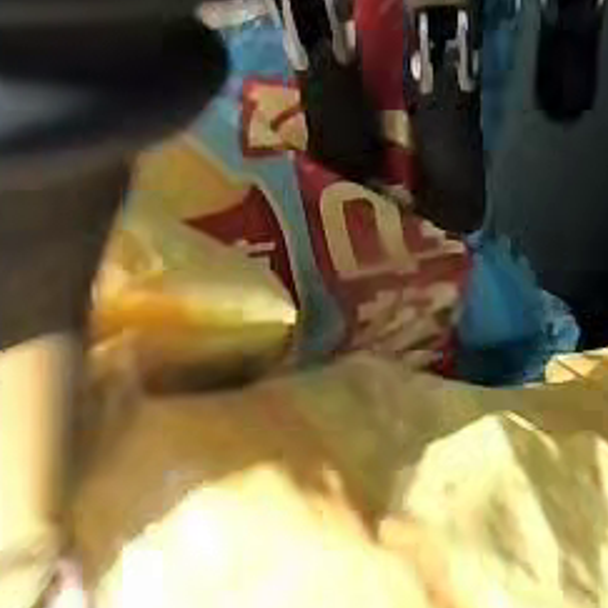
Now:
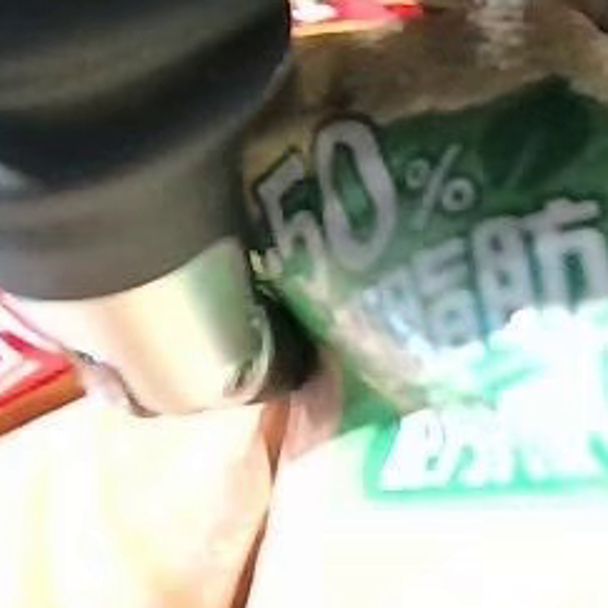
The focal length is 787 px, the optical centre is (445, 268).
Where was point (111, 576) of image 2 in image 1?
out of view
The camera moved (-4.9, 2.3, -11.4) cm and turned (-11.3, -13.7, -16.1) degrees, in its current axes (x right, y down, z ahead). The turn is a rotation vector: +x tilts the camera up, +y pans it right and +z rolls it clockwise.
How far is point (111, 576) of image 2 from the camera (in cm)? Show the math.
Match in image 1: out of view, so can't triangulate
Depth ≈ 8.5 cm
